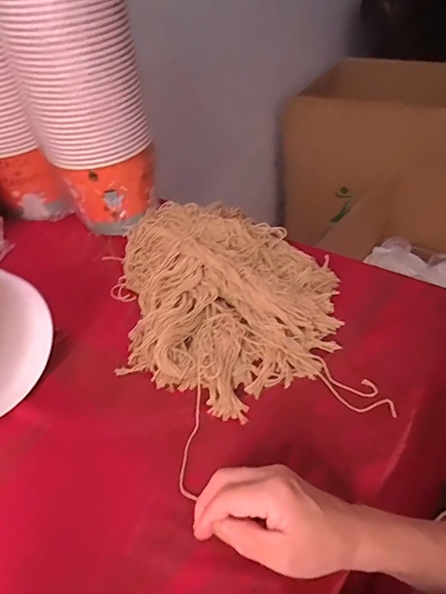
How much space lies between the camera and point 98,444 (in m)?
0.45

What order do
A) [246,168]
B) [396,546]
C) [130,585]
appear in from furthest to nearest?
[246,168]
[130,585]
[396,546]

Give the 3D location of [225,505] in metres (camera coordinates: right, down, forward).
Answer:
(0.002, 0.162, 0.333)

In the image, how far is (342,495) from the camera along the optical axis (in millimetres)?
397

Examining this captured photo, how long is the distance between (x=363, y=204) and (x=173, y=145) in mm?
1005

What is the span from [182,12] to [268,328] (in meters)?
1.55

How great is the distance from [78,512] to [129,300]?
0.28 meters

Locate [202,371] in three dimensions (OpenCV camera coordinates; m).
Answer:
(-0.022, 0.083, 0.474)

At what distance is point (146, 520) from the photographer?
1.285 feet

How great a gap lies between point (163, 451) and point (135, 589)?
0.12m

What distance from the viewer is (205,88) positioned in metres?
1.73

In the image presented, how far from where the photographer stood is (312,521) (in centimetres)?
31.1

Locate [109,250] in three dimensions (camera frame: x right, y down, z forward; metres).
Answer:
(-0.185, -0.076, 0.698)

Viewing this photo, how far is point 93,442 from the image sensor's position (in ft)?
1.49

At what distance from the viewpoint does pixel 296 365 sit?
1.605ft

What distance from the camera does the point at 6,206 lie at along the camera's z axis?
2.528 ft

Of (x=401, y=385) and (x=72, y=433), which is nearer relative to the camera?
(x=72, y=433)

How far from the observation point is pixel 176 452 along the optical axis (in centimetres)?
43.5

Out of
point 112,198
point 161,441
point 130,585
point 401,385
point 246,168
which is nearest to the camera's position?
point 130,585

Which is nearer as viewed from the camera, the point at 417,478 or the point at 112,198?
the point at 112,198

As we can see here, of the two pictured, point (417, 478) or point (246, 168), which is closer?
point (417, 478)

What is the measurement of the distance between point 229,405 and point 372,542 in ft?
0.60

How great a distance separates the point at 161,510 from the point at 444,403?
0.60 meters
